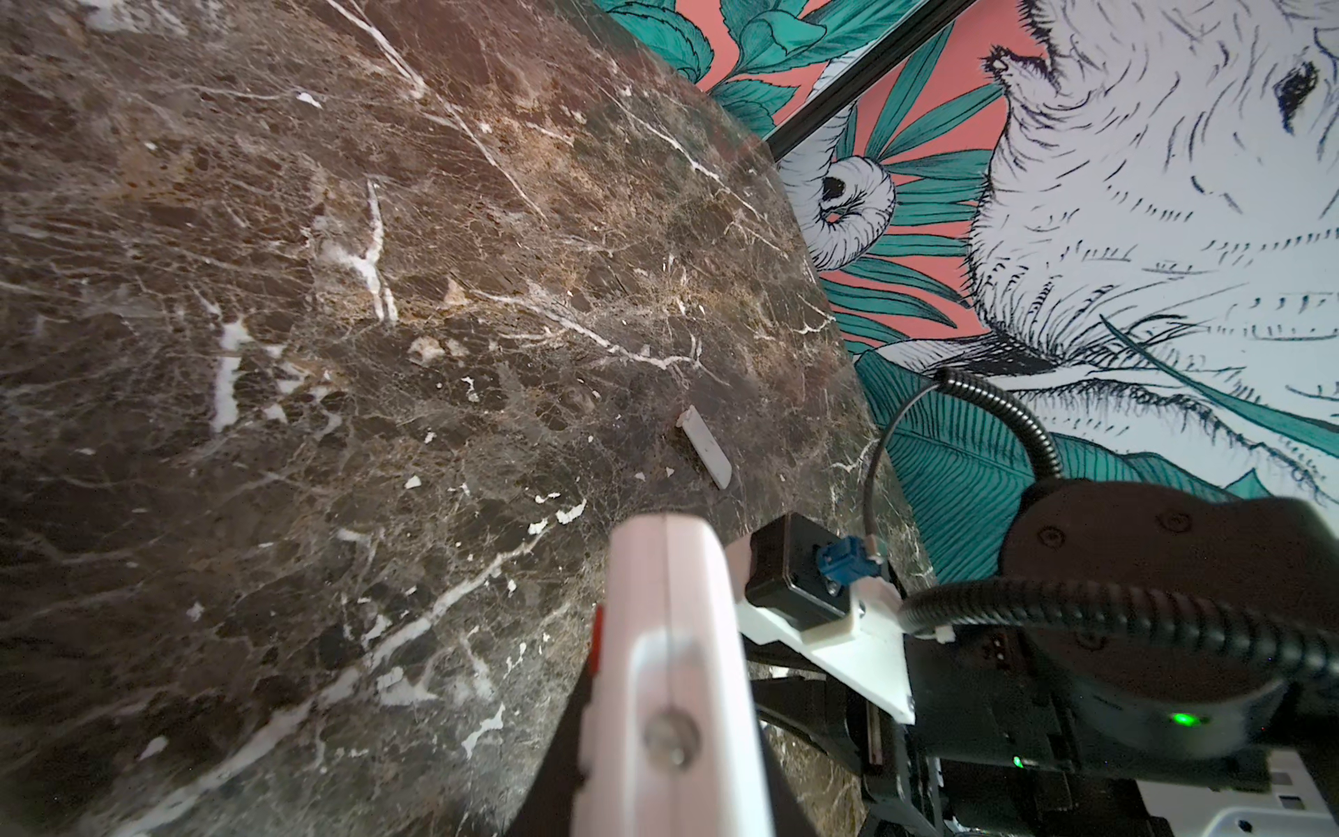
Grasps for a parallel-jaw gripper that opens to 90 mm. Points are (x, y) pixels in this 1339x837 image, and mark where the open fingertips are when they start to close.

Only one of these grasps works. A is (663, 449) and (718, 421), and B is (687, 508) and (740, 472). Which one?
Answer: A

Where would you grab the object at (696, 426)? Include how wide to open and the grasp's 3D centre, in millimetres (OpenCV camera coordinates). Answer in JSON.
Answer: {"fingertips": [[690, 487], [709, 411]], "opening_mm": 70, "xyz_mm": [32, 29, 341]}

